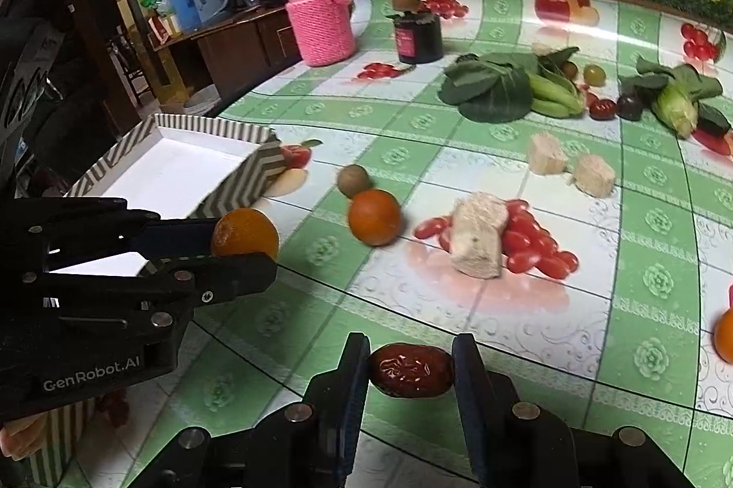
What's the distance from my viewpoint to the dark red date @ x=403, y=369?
The dark red date @ x=403, y=369 sits about 0.110 m away.
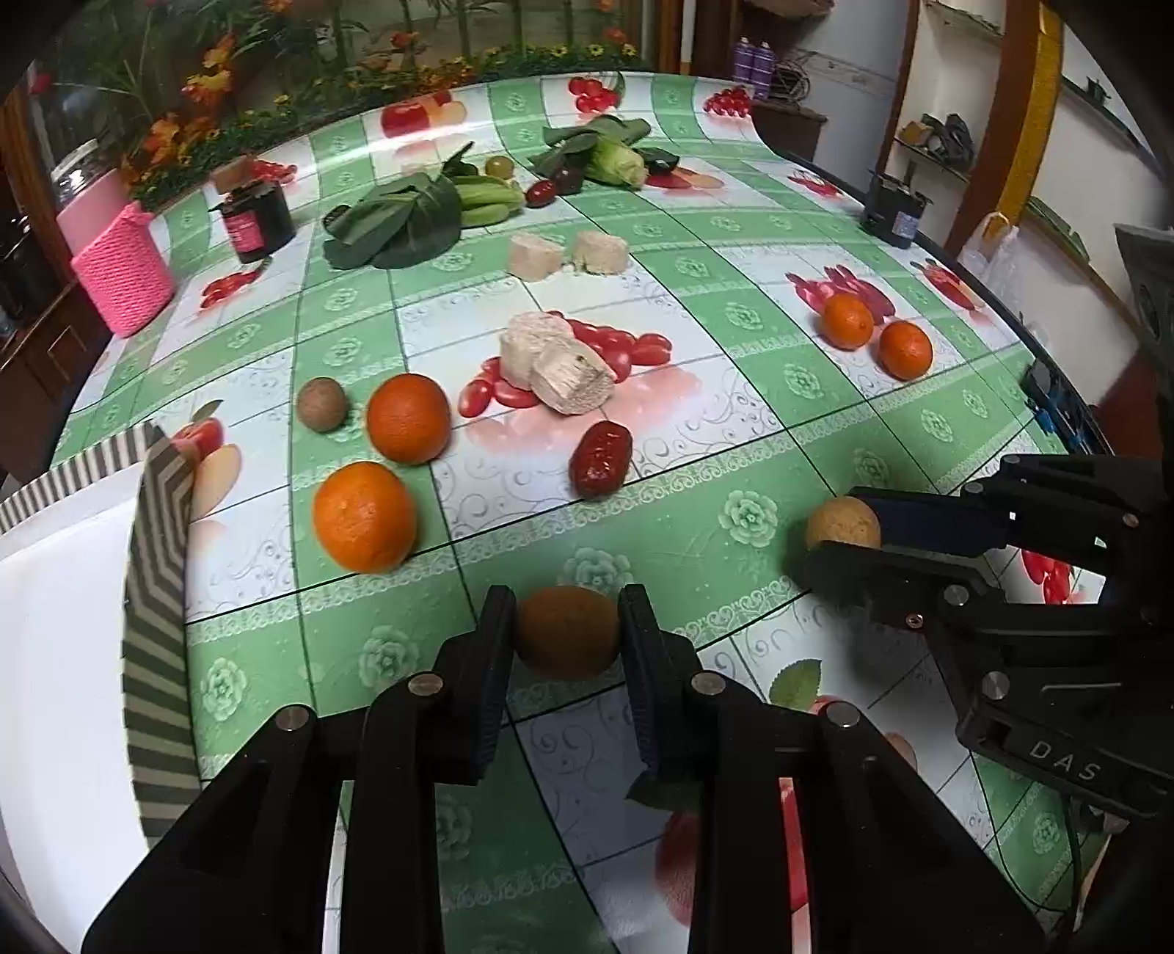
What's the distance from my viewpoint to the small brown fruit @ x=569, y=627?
The small brown fruit @ x=569, y=627 sits about 0.103 m away.
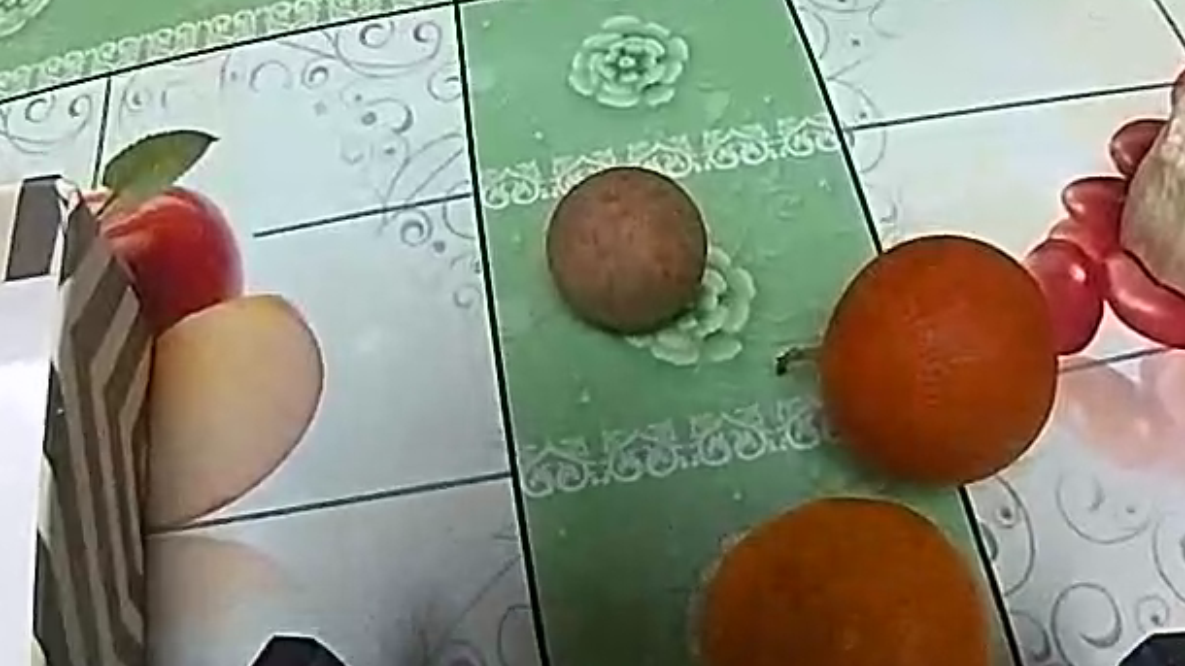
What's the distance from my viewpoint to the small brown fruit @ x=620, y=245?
The small brown fruit @ x=620, y=245 sits about 0.157 m away.
